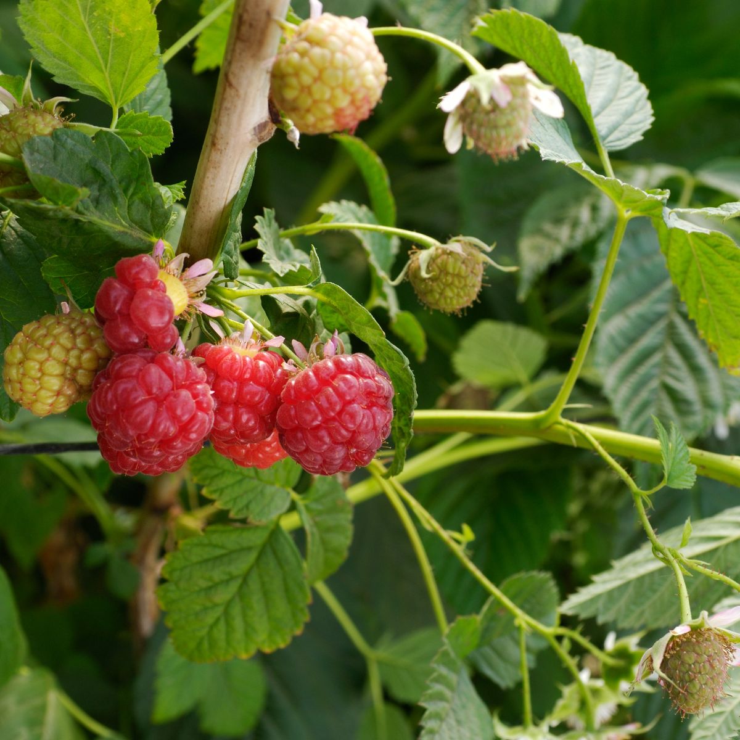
1. please estimate depth for the raspberry leaf at x=382, y=358
Measure in centimeters. Tell me briefly.
It's roughly 19.7 centimetres from the lens.
2. Tell me the distance between the camera and the ripe red raspberry at x=336, y=414. Measure in centimeters. Tell me briefly.
I'd estimate 18.8 centimetres.
3. the point at x=693, y=259 further than 10 centimetres from cam
(yes/no)
yes
